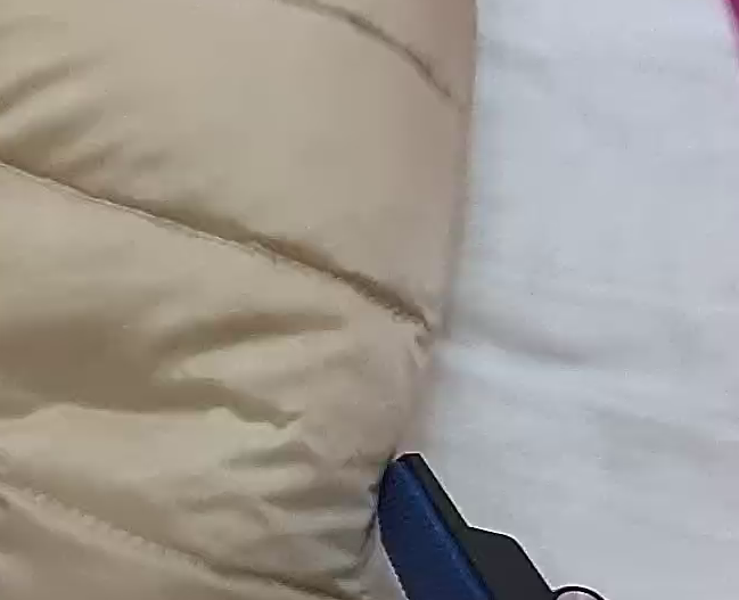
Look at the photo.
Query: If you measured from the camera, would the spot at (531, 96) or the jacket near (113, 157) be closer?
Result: That's the jacket near (113, 157).
